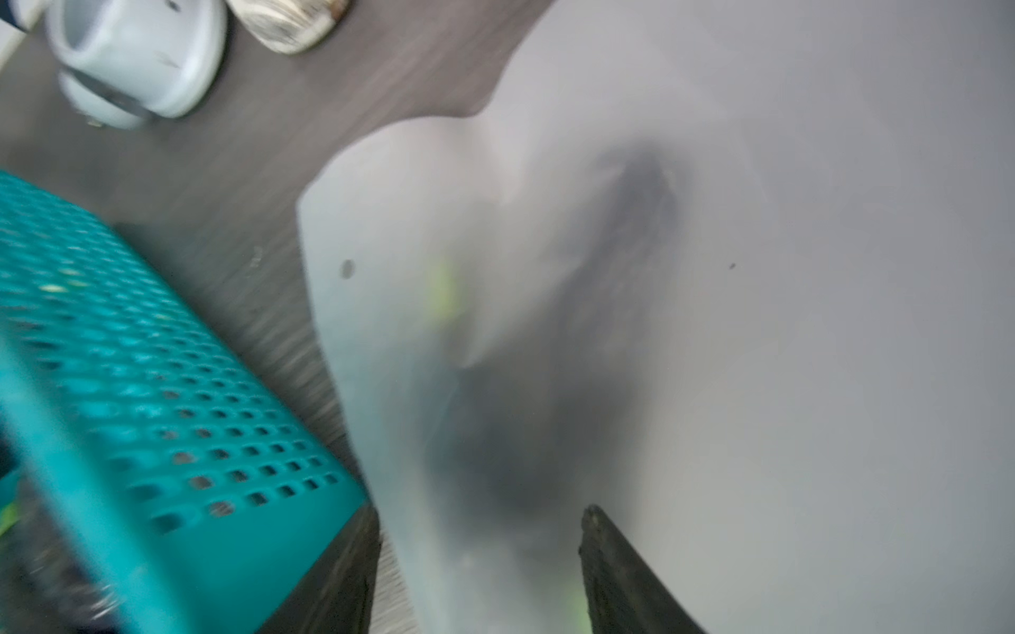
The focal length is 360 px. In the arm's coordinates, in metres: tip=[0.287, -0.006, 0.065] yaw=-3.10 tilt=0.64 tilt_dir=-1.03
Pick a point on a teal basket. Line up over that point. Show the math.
Teal basket: pixel (202, 500)
Where the gripper would land: (535, 464)
Gap right in the picture ~ -0.088 m
Gap up in the picture ~ 0.000 m
Picture right, in the arm's axes = (cos(yaw), sin(yaw)) = (cos(-3.10), sin(-3.10)) = (-0.999, -0.042)
Picture up, in the arm's axes = (-sin(yaw), cos(yaw)) = (0.042, -0.999)
Move = gap right * picture right + gap up * picture up = -0.088 * (-0.999, -0.042) + 0.000 * (0.042, -0.999) = (0.088, 0.004) m
Target = tip + move = (0.287, -0.006) + (0.088, 0.004) = (0.375, -0.002) m
Distance to move = sqrt(0.088**2 + 0.004**2) = 0.088 m
Lined up before moving (within 0.02 m)? 0.088 >= 0.02, so no
